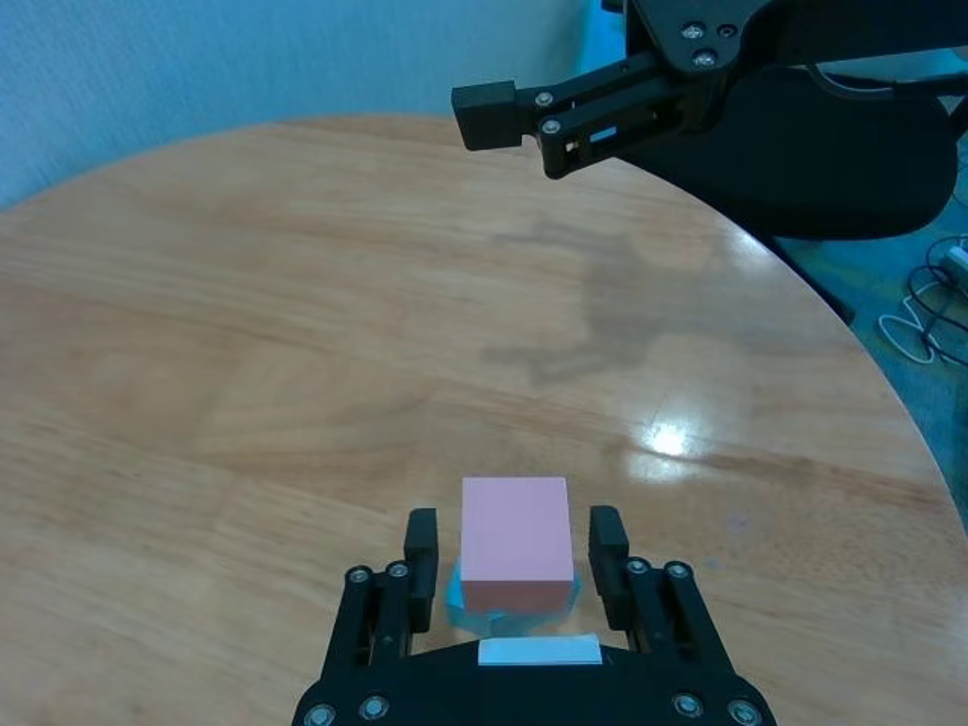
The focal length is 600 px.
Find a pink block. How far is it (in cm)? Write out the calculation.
Position in the image: (516, 528)
Edges: (515, 479), (517, 613)
Size in pixels = sqrt((517 - 515)^2 + (613 - 479)^2) = 134 px
True size: about 3.7 cm
Distance = focal length * true size / size in pixels = 600 * 3.7 / 134 = 16.6 cm
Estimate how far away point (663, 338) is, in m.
0.32
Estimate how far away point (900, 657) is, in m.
0.22
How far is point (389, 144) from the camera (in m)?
0.43
